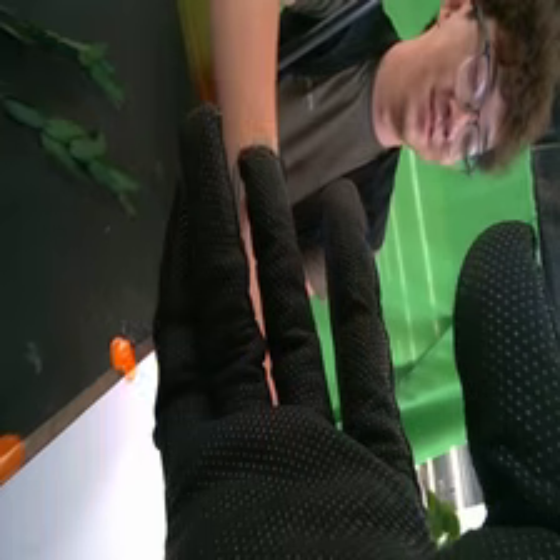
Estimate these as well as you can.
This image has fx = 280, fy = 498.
**Assess if the spot at pixel (23,283) is at a larger distance from the camera than the spot at pixel (118,198). True or false?**
False.

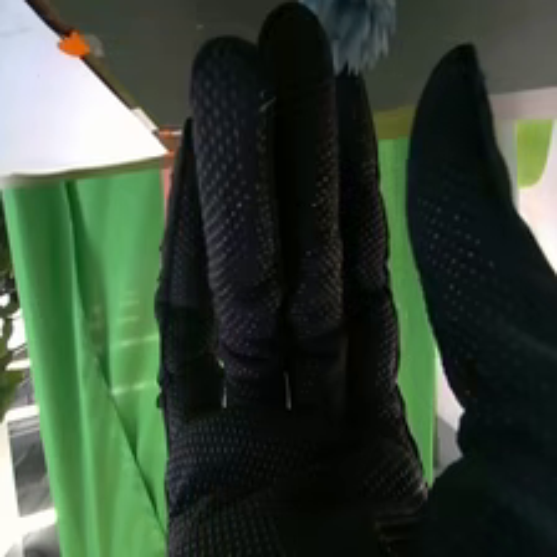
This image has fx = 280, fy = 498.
**Assess if the spot at pixel (100,423) is at a larger distance from the camera than the spot at pixel (396,65). True or false?**
True.

